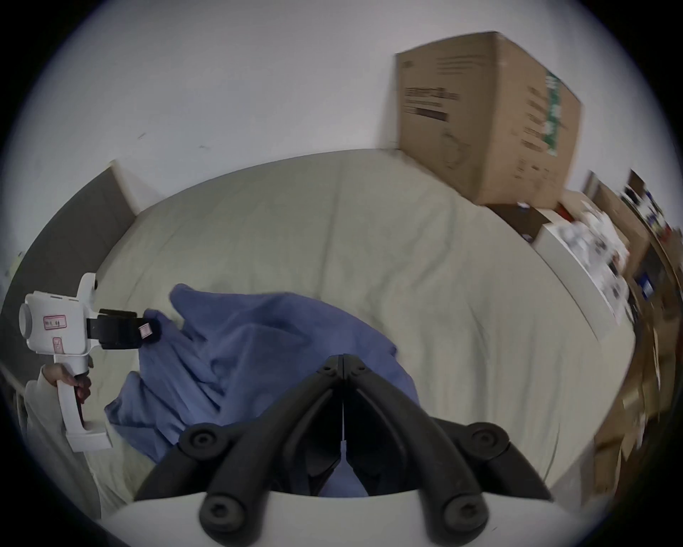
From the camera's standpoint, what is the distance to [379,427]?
2.37 inches

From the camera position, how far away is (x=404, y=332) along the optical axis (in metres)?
0.236

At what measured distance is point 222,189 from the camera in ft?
2.042

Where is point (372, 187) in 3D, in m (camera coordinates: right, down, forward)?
(0.085, -0.234, 0.510)

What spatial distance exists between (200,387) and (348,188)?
20.72 inches

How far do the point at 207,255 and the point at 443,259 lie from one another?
459 millimetres

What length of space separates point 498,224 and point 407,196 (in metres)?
0.246

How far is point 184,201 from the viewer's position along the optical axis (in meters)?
0.630

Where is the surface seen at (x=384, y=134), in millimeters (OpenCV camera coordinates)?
(207, -667, 803)

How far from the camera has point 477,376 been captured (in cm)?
18.5

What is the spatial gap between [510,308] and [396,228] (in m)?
0.253

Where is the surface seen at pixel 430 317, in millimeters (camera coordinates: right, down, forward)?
(118, 57, 247)

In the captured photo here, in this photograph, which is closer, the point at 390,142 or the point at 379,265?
the point at 379,265

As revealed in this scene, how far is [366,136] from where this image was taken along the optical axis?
803 millimetres

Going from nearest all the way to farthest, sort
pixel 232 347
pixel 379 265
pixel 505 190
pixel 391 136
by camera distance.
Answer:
pixel 232 347 < pixel 379 265 < pixel 505 190 < pixel 391 136

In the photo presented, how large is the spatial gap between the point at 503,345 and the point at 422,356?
124 millimetres

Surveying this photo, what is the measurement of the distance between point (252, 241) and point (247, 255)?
41 millimetres

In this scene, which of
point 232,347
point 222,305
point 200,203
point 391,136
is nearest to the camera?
point 232,347

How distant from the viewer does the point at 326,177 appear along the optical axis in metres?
0.577

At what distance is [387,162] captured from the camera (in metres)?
0.665

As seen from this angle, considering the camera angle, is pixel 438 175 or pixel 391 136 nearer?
pixel 438 175

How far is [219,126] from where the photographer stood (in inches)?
24.83
